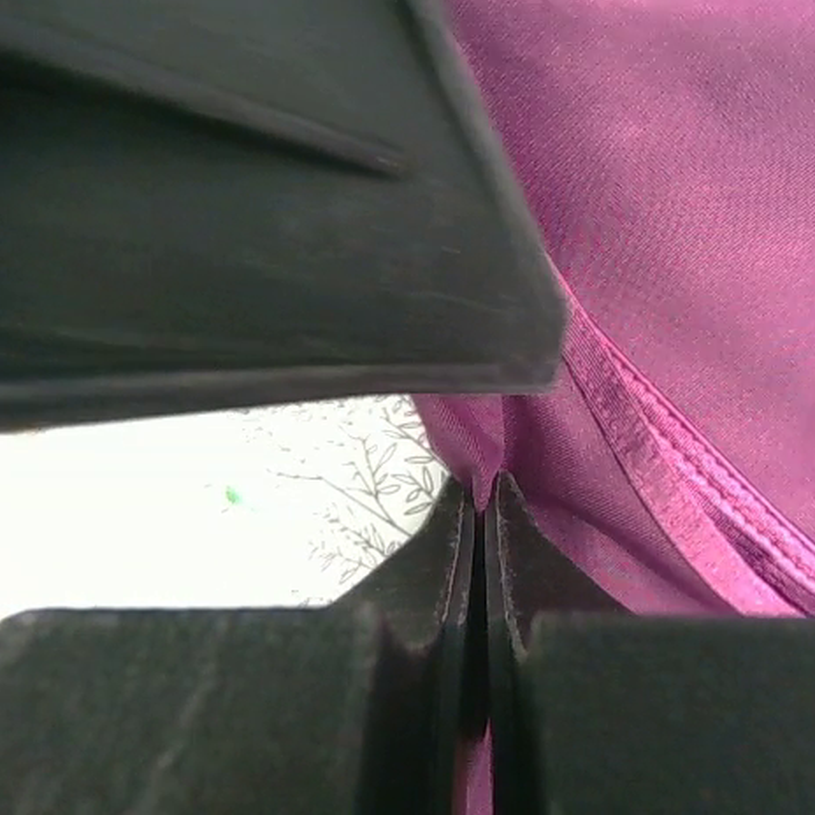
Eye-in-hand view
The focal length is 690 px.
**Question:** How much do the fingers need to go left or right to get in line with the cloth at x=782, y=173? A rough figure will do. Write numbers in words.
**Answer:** right: fifty-eight millimetres

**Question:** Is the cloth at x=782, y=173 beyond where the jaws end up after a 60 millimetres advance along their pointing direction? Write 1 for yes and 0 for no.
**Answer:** 0

